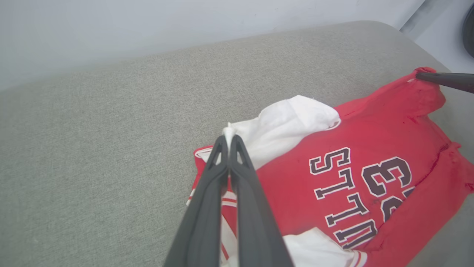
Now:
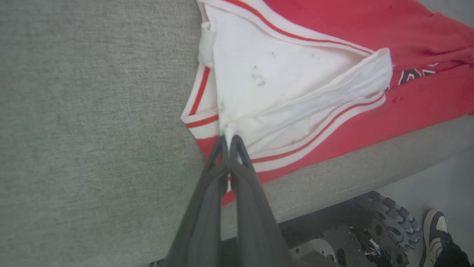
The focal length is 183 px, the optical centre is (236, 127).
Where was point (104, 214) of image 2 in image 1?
out of view
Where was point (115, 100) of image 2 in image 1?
out of view
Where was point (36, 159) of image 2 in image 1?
out of view
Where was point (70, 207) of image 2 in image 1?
out of view
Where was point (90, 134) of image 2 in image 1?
out of view
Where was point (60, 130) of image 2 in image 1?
out of view
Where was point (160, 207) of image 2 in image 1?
out of view
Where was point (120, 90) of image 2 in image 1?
out of view
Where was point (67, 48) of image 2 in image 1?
out of view
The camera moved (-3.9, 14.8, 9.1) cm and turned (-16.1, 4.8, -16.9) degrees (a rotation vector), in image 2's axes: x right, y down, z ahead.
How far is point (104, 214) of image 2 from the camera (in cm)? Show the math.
Match in image 1: out of view, so can't triangulate
Depth ≈ 10.9 cm
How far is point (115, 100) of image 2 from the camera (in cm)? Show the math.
Match in image 1: out of view, so can't triangulate
Depth ≈ 11.0 cm
